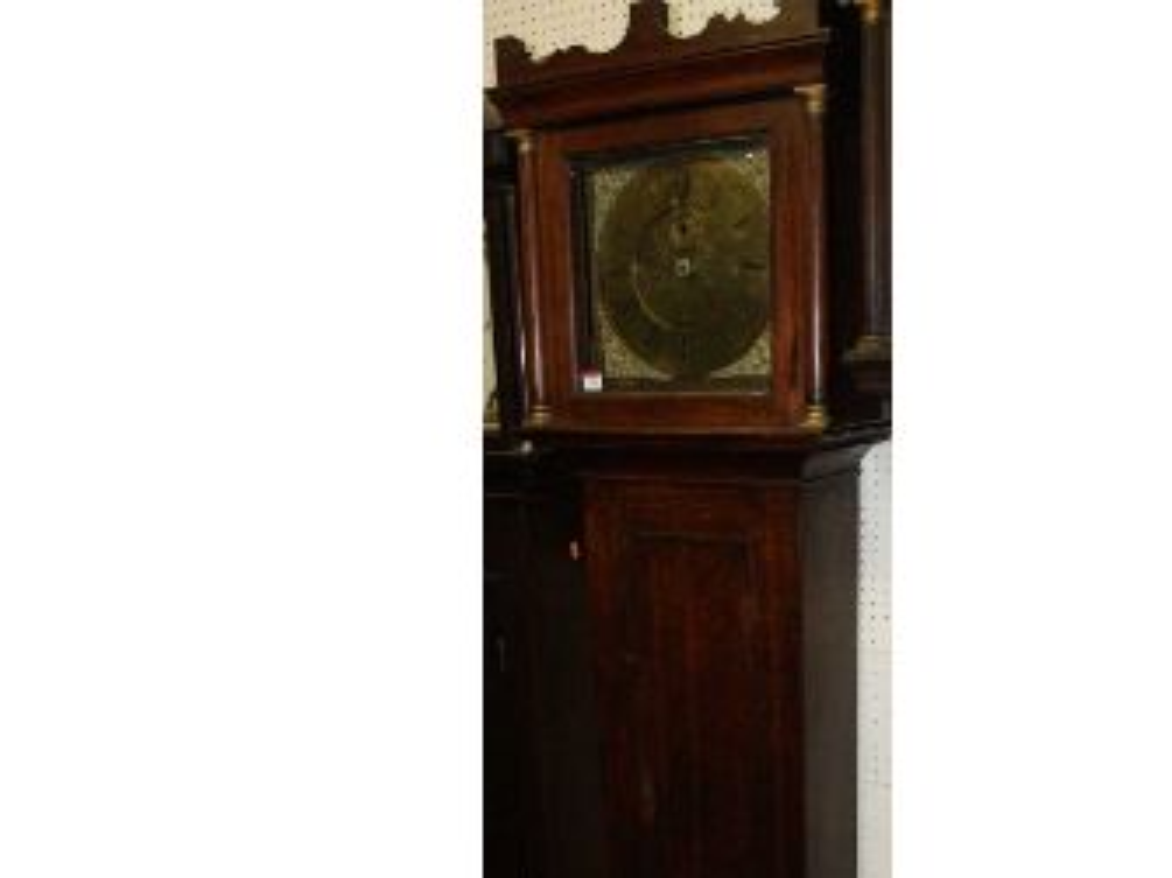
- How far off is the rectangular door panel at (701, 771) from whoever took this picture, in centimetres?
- 265.8 centimetres.
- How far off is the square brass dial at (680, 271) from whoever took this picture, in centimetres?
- 250.3 centimetres.
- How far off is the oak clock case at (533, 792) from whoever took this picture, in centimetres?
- 291.5 centimetres.
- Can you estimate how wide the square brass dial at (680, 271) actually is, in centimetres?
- 31.7 centimetres.
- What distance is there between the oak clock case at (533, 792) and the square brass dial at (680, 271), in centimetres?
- 85.1 centimetres.
